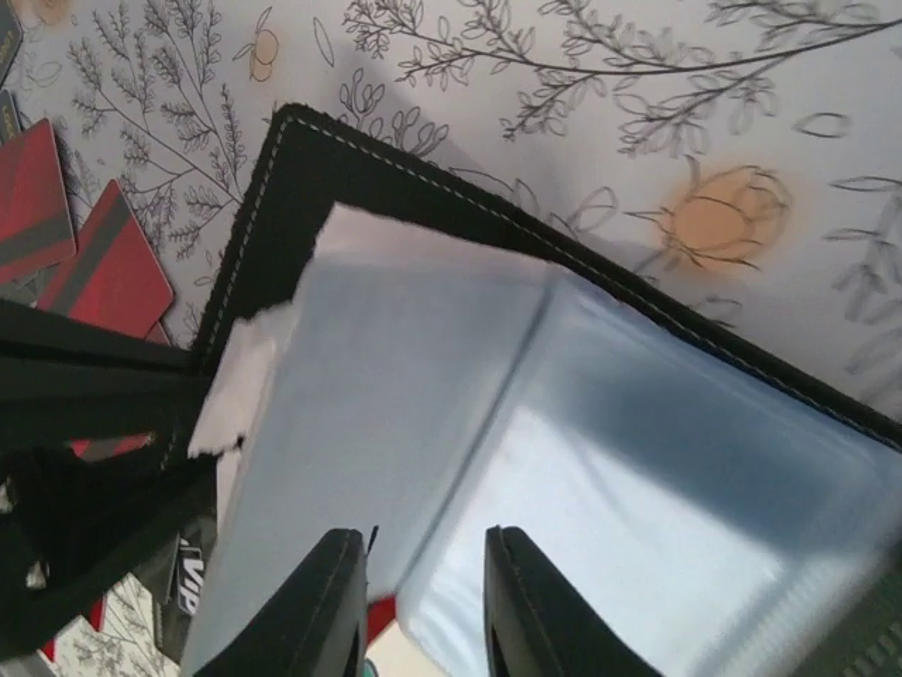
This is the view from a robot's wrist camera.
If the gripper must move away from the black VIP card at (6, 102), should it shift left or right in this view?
right
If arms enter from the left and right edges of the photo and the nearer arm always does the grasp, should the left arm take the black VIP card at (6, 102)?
yes
